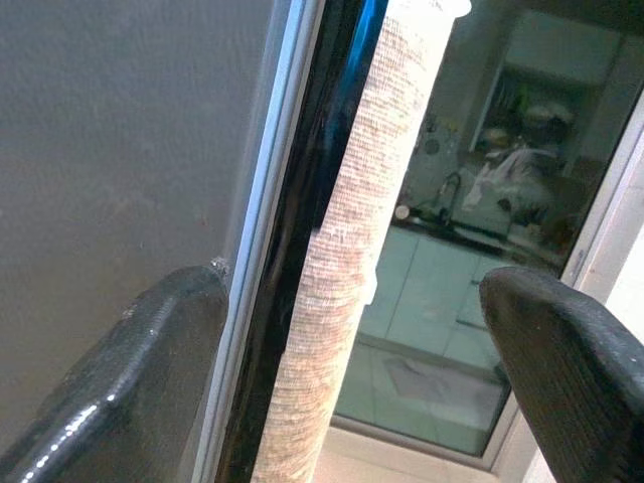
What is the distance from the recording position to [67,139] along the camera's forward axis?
0.10 m

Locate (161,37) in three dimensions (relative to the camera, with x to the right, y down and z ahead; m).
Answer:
(-0.038, -0.048, 0.095)

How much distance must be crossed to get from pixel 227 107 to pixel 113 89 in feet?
0.09

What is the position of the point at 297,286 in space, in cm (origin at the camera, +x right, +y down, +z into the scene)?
(-0.8, 1.1, 11.1)

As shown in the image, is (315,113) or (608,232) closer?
(315,113)

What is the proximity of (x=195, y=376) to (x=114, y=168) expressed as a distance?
64mm

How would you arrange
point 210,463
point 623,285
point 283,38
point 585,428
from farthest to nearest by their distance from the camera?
point 623,285, point 210,463, point 283,38, point 585,428

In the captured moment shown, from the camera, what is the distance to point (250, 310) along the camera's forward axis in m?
0.11

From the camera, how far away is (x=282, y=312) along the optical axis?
0.366ft

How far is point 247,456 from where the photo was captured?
0.13 meters

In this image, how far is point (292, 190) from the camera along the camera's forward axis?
97 millimetres

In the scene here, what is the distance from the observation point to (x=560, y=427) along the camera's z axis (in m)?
0.07

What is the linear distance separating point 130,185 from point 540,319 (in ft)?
0.32

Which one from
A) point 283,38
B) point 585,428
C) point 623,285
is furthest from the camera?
point 623,285

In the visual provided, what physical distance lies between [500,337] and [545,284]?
0.02 m

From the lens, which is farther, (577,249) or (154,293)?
(577,249)

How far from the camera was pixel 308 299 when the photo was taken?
117 millimetres

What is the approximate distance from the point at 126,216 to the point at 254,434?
2.88 inches

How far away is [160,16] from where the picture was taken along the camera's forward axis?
0.10 m

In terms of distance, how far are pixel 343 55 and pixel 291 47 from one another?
12 millimetres

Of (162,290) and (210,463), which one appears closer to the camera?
(162,290)

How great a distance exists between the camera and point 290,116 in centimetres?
9.2

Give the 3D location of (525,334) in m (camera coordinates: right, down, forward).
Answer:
(0.039, 0.018, 0.081)
